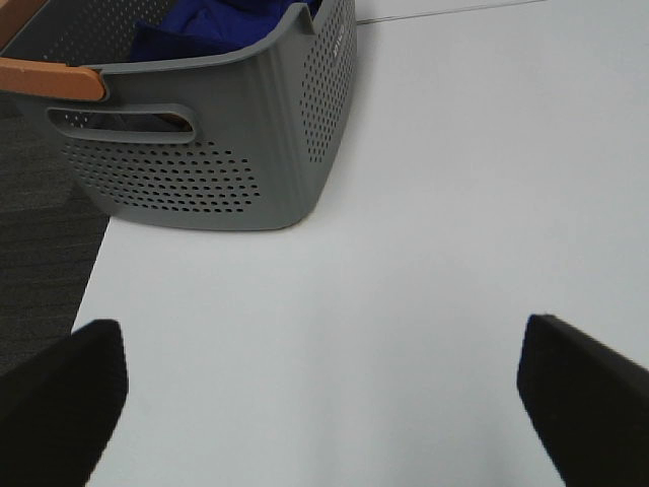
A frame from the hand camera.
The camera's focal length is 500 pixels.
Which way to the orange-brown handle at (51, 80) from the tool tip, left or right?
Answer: left
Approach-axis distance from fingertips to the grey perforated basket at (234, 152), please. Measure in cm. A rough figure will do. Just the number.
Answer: 28
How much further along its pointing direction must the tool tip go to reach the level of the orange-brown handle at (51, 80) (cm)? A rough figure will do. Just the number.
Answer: 26
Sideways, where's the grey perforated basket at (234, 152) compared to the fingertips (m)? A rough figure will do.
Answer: 0.06 left
